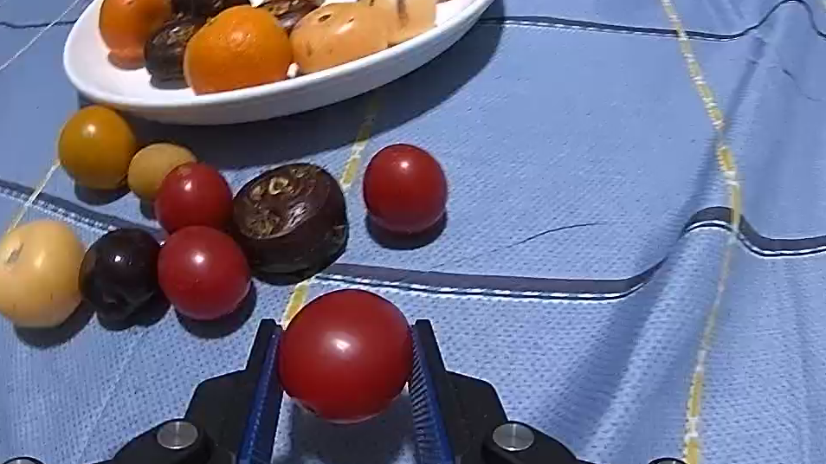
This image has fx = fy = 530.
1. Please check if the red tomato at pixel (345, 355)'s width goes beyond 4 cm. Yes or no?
No
